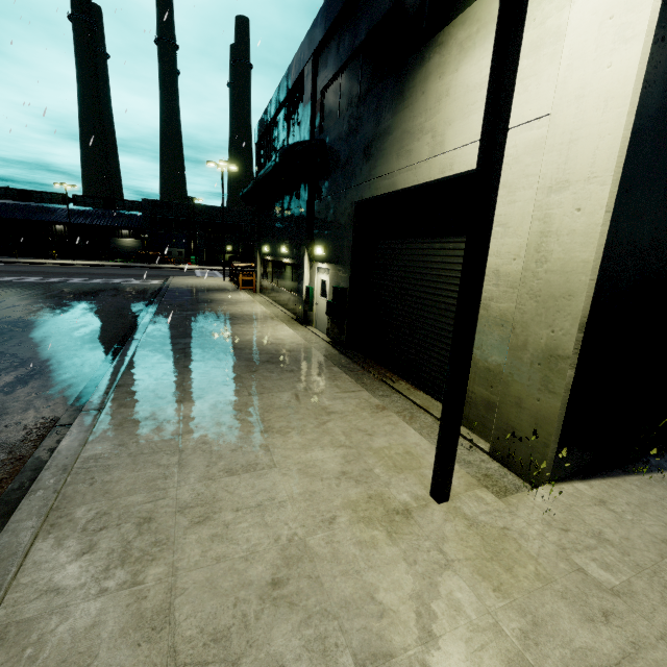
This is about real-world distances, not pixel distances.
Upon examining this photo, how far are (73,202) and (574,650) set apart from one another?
254 ft

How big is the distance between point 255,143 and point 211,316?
1450cm

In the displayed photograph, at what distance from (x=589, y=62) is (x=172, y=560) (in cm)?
700

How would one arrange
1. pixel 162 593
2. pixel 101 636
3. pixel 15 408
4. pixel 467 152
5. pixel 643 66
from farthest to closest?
pixel 15 408 → pixel 467 152 → pixel 643 66 → pixel 162 593 → pixel 101 636

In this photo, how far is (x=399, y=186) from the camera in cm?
781

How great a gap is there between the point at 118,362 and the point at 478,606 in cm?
861

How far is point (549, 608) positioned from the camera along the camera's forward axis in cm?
292

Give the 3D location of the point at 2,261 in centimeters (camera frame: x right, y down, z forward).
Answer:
(-3907, -855, 3938)

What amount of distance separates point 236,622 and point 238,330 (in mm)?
10201

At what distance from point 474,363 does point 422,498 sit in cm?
271

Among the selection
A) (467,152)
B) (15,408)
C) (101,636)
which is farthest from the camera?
(15,408)

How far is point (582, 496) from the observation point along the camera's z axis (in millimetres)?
4379

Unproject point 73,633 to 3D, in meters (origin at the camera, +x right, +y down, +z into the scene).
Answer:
(-1.97, 2.27, 2.52)

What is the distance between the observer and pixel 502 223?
5.28 m

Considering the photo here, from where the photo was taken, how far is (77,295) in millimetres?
19547

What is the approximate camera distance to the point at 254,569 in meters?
3.11

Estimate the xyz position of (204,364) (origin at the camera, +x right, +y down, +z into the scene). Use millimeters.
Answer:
(-3280, 784, 8500)

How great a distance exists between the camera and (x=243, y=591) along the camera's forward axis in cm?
291

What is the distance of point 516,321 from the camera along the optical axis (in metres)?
4.88

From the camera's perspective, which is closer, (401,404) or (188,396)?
(188,396)

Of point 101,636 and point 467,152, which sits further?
point 467,152

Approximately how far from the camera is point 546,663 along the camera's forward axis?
2.51 m

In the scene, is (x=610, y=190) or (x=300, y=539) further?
(x=610, y=190)
